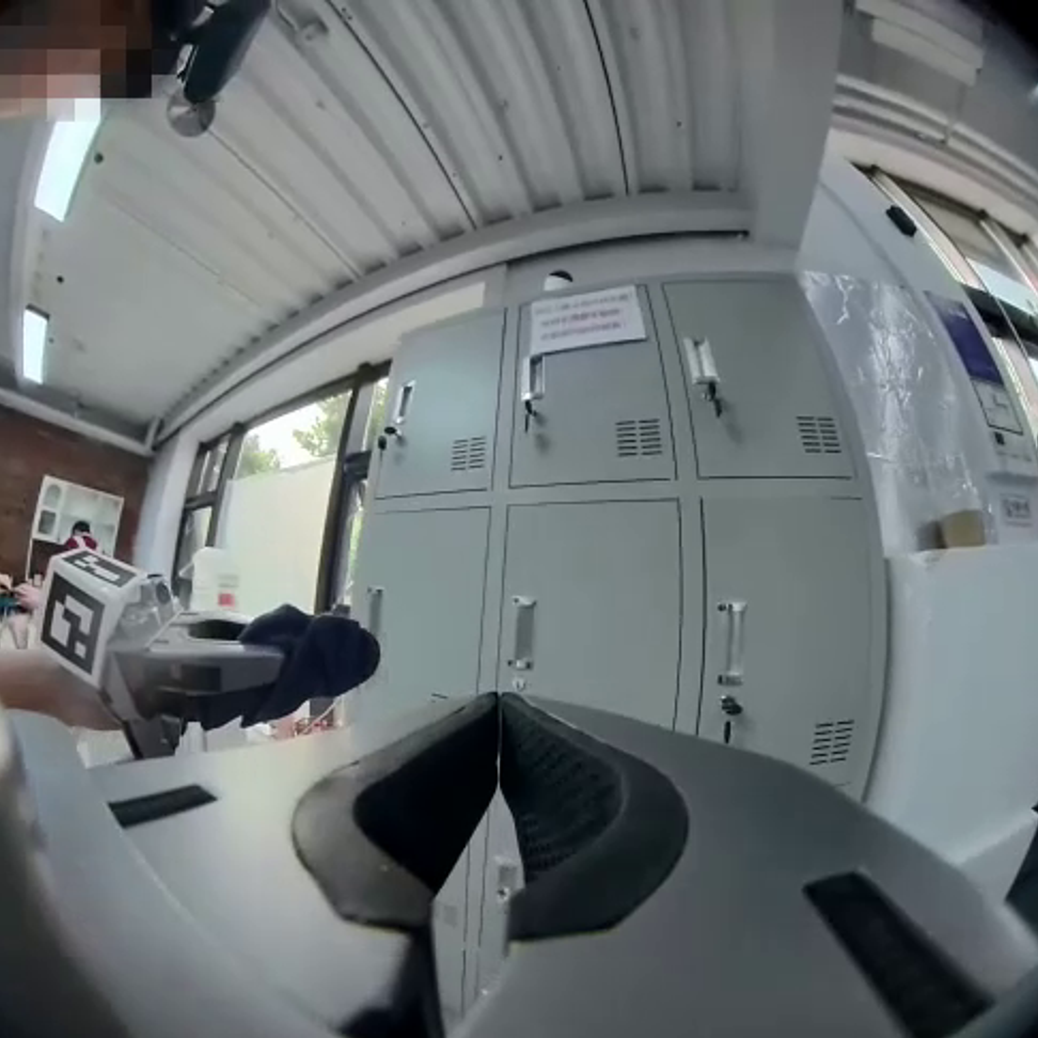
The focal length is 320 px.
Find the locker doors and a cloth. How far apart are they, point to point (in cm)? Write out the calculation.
Locker doors: at (611, 537), depth ≈ 46.3 cm
Cloth: at (308, 652), depth ≈ 21.3 cm
Gap in the image plane ≈ 31.8 cm
Depth gap = 46.3 − 21.3 = 25.0 cm
Total distance = √(gap in the image plane² + depth gap²) = √(31.8² + 25.0²) = 40.5 cm
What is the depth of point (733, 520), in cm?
40.3
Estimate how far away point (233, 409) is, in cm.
235.2
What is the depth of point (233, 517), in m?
2.376
